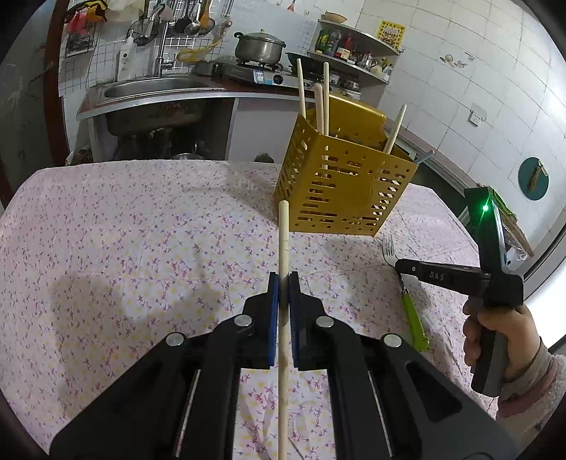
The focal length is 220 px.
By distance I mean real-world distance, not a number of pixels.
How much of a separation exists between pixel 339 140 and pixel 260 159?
1076mm

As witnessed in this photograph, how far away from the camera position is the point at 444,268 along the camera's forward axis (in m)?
0.159

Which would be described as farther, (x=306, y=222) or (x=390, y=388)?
(x=306, y=222)

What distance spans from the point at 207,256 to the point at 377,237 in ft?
0.808

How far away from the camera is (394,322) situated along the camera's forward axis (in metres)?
0.211

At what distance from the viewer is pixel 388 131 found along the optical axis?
3.874 ft

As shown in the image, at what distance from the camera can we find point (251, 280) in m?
0.207

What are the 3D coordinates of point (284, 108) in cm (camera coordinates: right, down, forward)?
(0.9, -62.0, 104.9)

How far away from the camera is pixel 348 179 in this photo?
232 millimetres

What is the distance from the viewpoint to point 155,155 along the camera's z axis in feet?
3.183

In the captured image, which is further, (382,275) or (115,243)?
(382,275)

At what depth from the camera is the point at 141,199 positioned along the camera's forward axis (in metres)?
0.238

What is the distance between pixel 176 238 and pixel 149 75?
1155 millimetres

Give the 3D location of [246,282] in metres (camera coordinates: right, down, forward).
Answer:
(-0.035, 0.055, 0.203)

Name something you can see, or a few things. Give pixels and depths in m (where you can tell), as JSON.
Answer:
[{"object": "yellow perforated utensil holder", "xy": [340, 180], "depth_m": 0.232}, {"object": "fork", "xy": [388, 248], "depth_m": 0.304}, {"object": "pot", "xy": [260, 46], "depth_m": 0.803}, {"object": "sink", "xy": [152, 88]}, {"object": "flowered tablecloth", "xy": [142, 230], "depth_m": 0.206}]

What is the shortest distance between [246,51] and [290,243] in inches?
41.83

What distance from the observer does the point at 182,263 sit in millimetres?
197

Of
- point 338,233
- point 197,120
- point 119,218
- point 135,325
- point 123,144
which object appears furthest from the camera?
point 123,144
